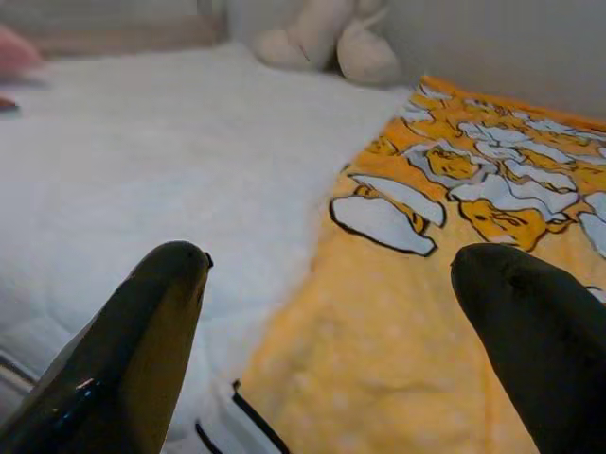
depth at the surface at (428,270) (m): 0.37
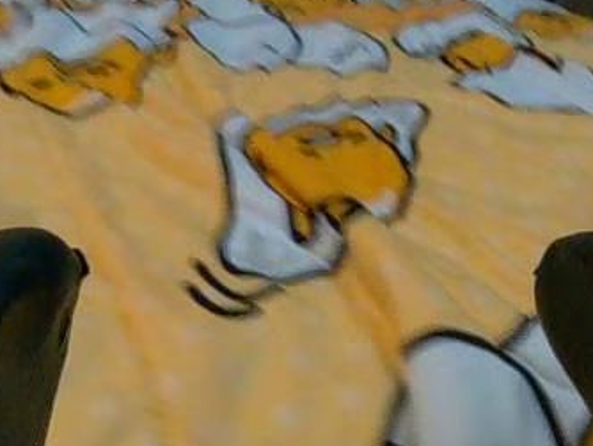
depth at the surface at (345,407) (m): 0.29
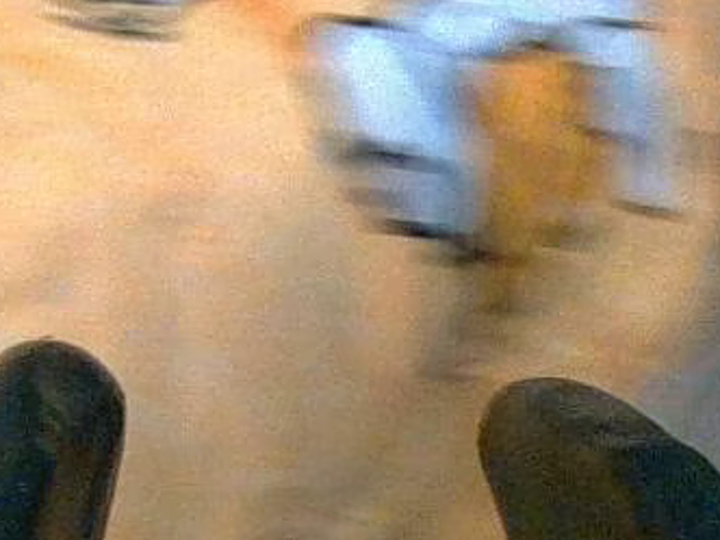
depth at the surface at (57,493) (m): 0.07
